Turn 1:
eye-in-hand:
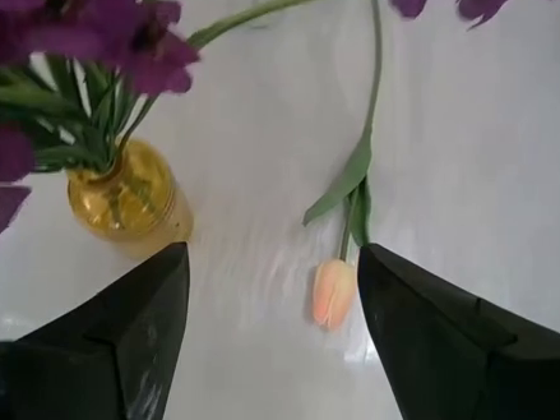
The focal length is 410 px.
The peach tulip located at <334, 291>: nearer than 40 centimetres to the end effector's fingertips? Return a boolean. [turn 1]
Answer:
true
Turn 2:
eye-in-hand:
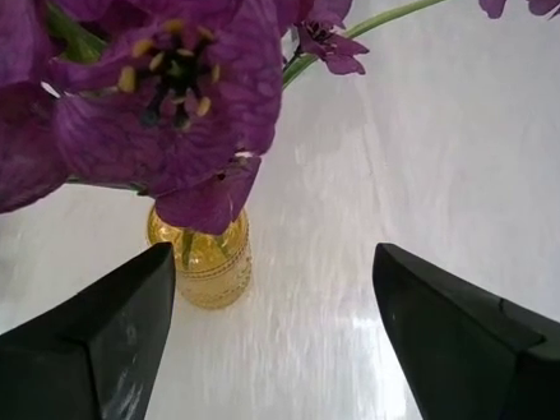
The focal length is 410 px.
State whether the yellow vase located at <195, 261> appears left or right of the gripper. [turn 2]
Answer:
left
